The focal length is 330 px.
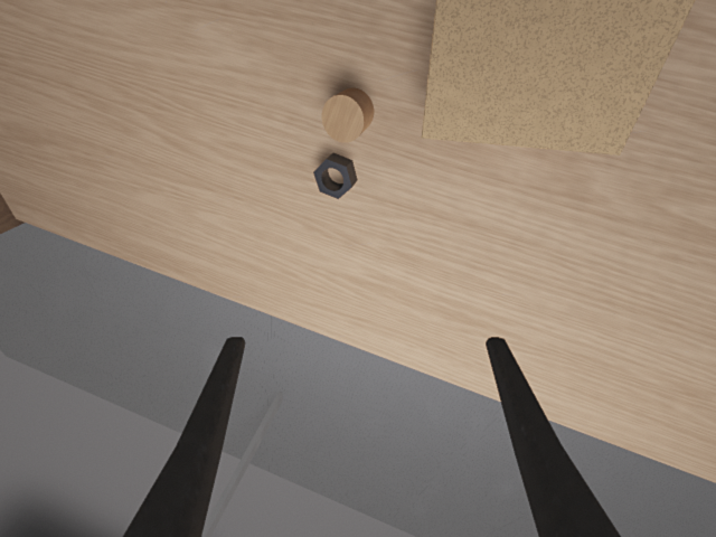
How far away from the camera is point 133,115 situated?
1.086ft

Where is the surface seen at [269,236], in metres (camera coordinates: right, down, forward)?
(-0.101, -0.036, 0.373)

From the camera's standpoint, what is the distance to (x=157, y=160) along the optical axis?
1.170 ft

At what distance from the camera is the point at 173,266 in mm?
463

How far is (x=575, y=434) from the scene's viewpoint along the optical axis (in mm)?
1858

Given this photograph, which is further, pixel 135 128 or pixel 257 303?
pixel 257 303

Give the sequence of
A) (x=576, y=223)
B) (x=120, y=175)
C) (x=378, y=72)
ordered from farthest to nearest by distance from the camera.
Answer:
1. (x=120, y=175)
2. (x=576, y=223)
3. (x=378, y=72)

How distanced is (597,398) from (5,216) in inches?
33.15

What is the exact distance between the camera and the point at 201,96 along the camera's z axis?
0.296 m

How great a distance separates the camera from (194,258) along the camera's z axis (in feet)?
1.440

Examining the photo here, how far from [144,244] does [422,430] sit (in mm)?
2333

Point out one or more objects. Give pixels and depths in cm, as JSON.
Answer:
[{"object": "nut", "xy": [328, 182], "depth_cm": 29.9}, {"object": "cylinder", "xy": [347, 114], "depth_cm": 23.9}]

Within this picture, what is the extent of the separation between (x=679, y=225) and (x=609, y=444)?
219.7 centimetres

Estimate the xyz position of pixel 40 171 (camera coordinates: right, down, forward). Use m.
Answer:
(-0.410, -0.125, 0.427)

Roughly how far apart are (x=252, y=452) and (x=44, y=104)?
248.8 cm

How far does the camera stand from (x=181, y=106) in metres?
0.308

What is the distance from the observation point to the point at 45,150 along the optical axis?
401mm

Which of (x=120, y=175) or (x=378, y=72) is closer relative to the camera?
(x=378, y=72)
